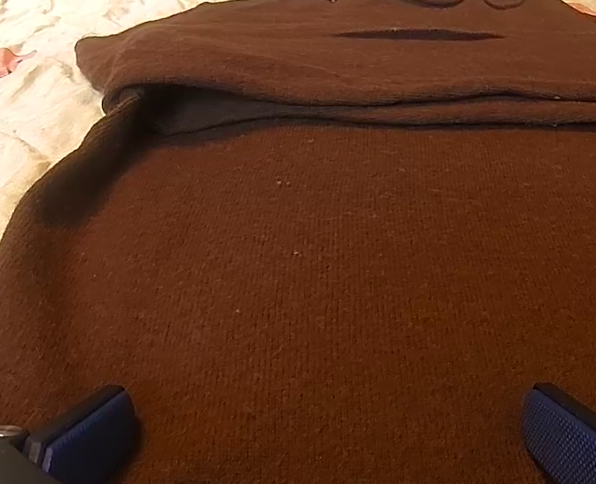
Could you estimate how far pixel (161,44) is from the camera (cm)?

about 25.7 cm

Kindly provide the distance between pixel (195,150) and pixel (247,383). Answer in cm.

about 11.8 cm

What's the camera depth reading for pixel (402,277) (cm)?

about 18.1 cm

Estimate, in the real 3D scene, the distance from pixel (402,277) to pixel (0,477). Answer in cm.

about 13.1 cm

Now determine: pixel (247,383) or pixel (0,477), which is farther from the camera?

pixel (247,383)

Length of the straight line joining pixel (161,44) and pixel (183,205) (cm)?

about 9.0 cm

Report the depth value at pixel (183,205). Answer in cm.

about 21.2 cm

